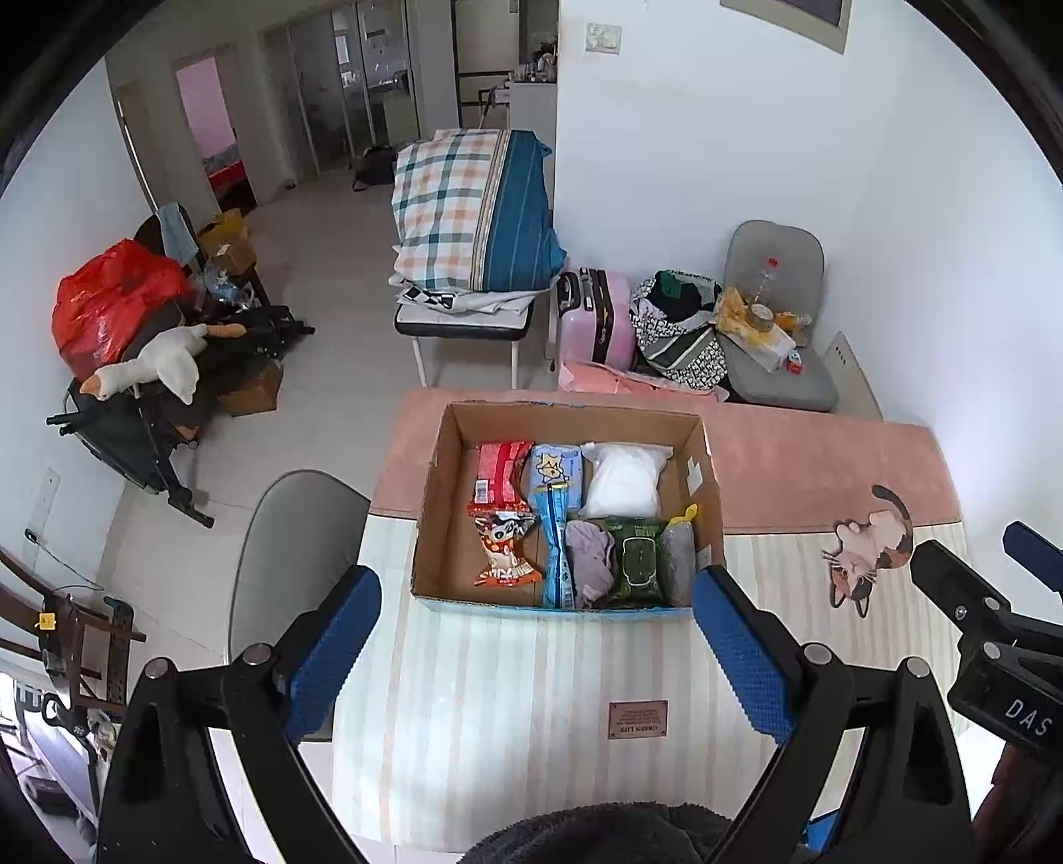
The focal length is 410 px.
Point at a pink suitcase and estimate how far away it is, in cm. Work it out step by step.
Location: (592, 298)
Endpoints: (559, 321), (630, 318)
Size in the image = √((630 - 559)² + (321 - 318)²) = 71 px
True size ≈ 20.5 cm
Depth = focal length × true size / size in the image = 410 × 20.5 / 71 = 118.4 cm
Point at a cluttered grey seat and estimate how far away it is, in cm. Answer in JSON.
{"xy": [795, 289], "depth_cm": 109.0}
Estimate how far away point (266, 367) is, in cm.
152.9
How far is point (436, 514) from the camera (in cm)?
47.7
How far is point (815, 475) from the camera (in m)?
0.58
